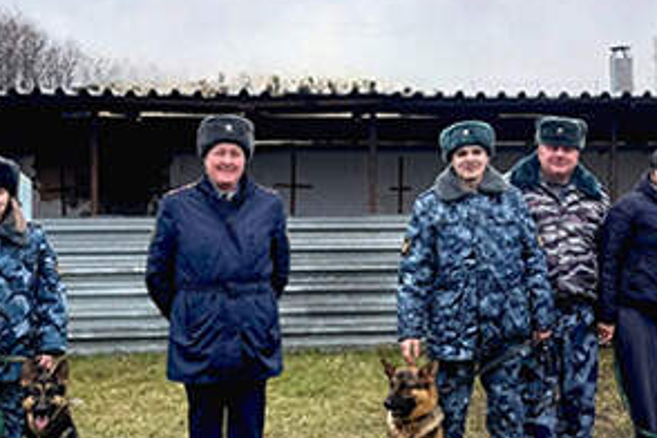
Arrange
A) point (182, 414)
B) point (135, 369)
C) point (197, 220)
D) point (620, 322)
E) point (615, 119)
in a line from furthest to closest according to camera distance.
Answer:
point (615, 119) → point (135, 369) → point (182, 414) → point (620, 322) → point (197, 220)

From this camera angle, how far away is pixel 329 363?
8.45 meters

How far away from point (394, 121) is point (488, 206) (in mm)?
7177

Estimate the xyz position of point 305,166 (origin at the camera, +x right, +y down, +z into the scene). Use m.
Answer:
(-0.30, -0.72, 11.30)

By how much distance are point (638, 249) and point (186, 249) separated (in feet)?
7.39

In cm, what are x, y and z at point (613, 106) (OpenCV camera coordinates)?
(329, -130, 922)

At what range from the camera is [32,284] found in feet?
12.9

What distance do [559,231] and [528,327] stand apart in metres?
0.68

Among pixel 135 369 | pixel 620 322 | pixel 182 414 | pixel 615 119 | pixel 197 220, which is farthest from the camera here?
pixel 615 119

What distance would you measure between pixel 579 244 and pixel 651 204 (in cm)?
42

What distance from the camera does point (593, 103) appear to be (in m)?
9.10

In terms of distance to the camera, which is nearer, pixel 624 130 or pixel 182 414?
pixel 182 414

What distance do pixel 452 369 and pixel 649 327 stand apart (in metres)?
1.09

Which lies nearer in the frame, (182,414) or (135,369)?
(182,414)

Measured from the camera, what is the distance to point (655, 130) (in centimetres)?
1106

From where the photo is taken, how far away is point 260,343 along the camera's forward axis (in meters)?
3.43

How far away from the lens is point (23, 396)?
3.80 meters

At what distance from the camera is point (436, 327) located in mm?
3774

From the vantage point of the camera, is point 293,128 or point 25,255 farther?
point 293,128

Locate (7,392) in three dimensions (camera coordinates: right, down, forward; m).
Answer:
(-1.48, 0.81, 3.91)

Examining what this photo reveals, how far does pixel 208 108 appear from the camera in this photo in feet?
32.0

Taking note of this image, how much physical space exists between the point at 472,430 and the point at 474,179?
8.57 ft

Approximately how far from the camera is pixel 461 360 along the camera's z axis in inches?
147
